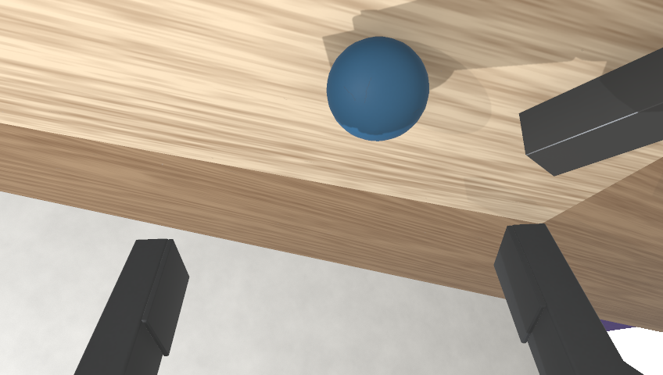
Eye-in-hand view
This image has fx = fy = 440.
How far away from the viewer does the ball at pixel 378,88 sit? -> 16.5 cm
So how far away from us is the block at pixel 597,118 in this picture? -> 19.2 cm
Which is closer to where the photo was taken from, the surface at 372,226 or the surface at 307,159? -> The surface at 307,159
Estimate depth: the surface at 578,216. -> 32.7 cm
camera to the surface at 462,30 distance pls -> 18.2 cm
Report the depth difference of the surface at 261,257 with respect to the surface at 80,260. -> 10.4 cm
What's the z-distance of the surface at 562,79 from the camera? -> 20.2 cm
